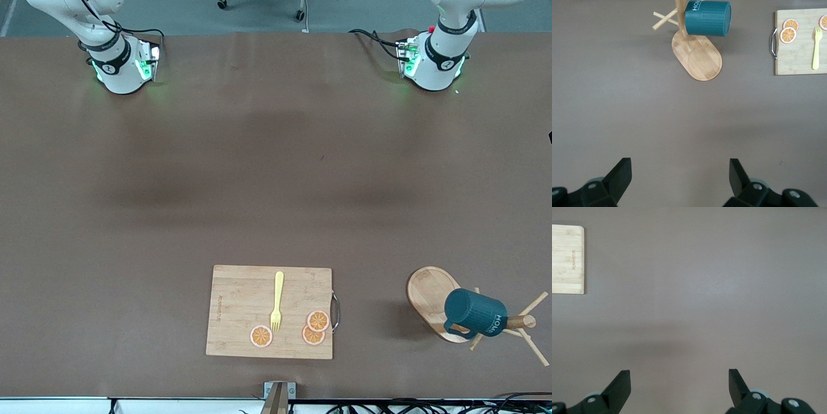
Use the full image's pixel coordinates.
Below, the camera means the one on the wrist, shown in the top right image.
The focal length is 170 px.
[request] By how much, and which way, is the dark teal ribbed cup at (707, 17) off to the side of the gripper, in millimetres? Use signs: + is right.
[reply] 50
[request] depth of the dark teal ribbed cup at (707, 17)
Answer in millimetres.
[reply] 389
